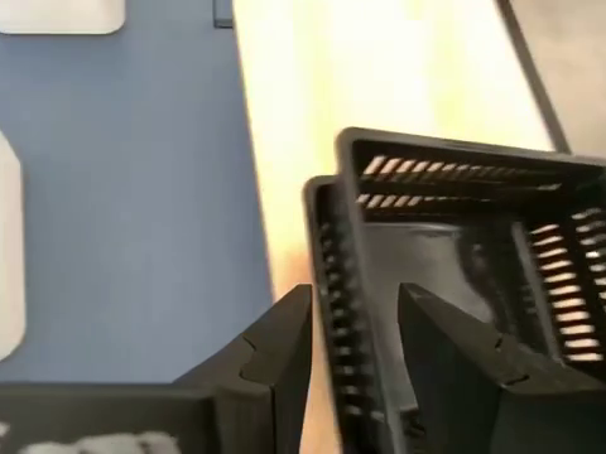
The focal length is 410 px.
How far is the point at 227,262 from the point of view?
34.9 centimetres

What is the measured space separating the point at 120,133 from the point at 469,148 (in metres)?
0.31

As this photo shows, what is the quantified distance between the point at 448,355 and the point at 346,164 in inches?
3.72

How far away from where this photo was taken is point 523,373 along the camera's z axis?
6.0cm

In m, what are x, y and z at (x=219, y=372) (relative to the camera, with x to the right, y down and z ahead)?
(-0.012, 0.022, 0.061)

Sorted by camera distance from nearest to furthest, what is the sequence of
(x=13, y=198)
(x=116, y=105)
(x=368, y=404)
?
(x=368, y=404), (x=13, y=198), (x=116, y=105)

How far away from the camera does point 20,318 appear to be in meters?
0.30

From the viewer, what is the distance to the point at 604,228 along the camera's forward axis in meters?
0.20

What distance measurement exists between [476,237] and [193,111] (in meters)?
0.28

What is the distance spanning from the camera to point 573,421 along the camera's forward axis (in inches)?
1.71

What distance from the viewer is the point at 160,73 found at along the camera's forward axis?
1.309 feet

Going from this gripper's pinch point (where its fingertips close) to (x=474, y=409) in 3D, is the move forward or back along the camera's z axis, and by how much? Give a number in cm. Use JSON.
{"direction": "back", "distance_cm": 4.3}

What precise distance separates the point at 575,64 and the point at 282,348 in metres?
2.21

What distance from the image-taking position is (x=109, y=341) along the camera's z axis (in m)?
0.31

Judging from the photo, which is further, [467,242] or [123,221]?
[123,221]

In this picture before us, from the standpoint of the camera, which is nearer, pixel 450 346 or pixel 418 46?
pixel 450 346

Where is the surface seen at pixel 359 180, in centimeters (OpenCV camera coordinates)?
(2.5, -2.0, 18.1)

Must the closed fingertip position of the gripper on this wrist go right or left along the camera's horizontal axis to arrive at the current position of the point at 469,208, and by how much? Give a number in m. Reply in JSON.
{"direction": "right", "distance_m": 0.078}

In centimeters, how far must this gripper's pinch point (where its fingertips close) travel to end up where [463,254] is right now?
13.9

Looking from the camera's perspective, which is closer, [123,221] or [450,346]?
[450,346]

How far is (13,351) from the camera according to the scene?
0.973 feet

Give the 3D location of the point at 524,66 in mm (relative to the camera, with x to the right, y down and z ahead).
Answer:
(941, -683, 1708)

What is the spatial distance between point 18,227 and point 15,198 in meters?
0.02

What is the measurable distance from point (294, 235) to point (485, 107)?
158 mm

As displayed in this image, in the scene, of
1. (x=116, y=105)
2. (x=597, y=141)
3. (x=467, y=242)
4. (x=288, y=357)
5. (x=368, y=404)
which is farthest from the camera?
(x=597, y=141)

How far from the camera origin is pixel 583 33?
6.072ft

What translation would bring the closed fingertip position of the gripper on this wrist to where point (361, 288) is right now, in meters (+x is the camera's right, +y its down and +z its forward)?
(0.007, 0.002, 0.033)
